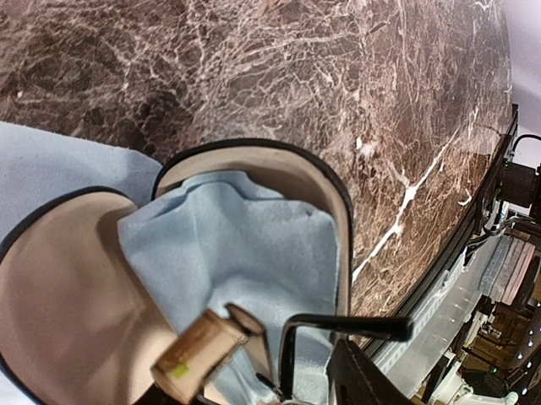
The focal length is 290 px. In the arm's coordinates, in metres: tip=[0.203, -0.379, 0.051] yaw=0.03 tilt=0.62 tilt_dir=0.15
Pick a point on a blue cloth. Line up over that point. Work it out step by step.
Blue cloth: pixel (221, 240)
Spot straight below the gripper: (222, 305)
Error right in the image ≈ -0.007 m
Error up in the image ≈ 0.043 m
Image right, in the arm's axes = (cos(yaw), sin(yaw)) = (cos(0.03), sin(0.03)) = (1.000, 0.030)
Image up, in the arm's axes = (-sin(yaw), cos(yaw)) = (-0.030, 1.000)
Move = error right · image right + error up · image up = -0.007 · (1.000, 0.030) + 0.043 · (-0.030, 1.000) = (-0.008, 0.043) m
Target = tip + move = (0.203, -0.379) + (-0.008, 0.043) = (0.195, -0.336) m
Distance to move = √((-0.008)² + 0.043²) = 0.044 m
Lined up to begin with (within 0.02 m)? 0.044 ≥ 0.02, so no
